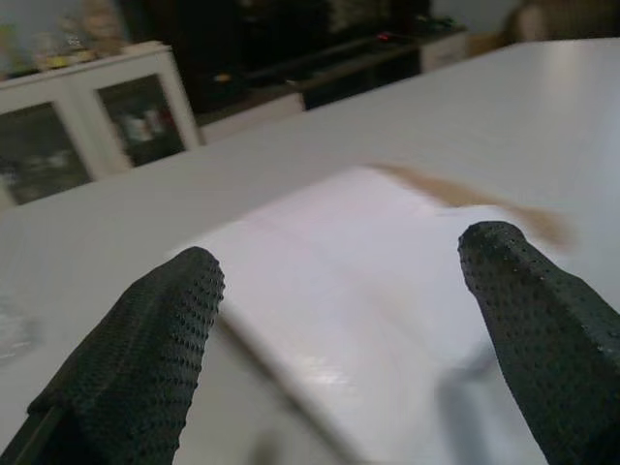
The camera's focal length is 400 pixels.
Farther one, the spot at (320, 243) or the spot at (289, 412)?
The spot at (320, 243).
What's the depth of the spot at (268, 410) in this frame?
0.186 meters.
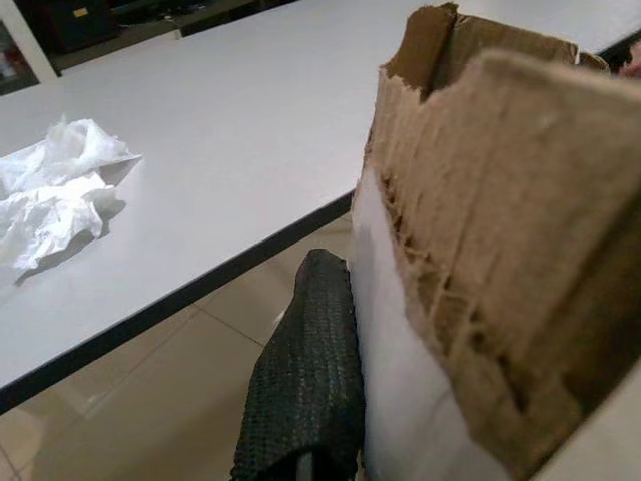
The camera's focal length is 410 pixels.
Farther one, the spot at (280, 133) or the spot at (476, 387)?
The spot at (280, 133).
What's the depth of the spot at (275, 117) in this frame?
0.404 meters.
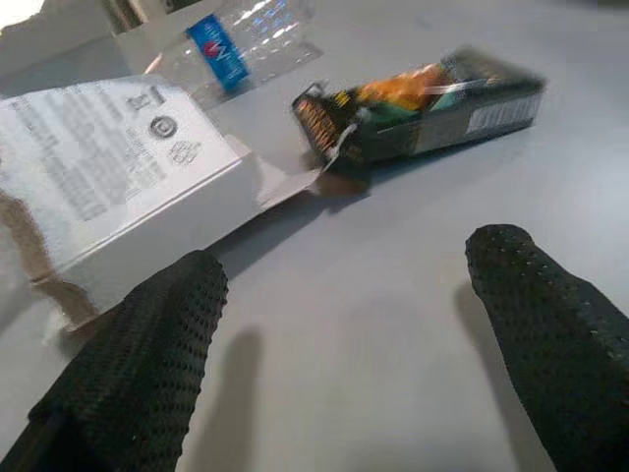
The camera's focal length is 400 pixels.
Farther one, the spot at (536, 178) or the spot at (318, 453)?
The spot at (536, 178).
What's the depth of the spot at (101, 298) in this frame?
0.120 meters.
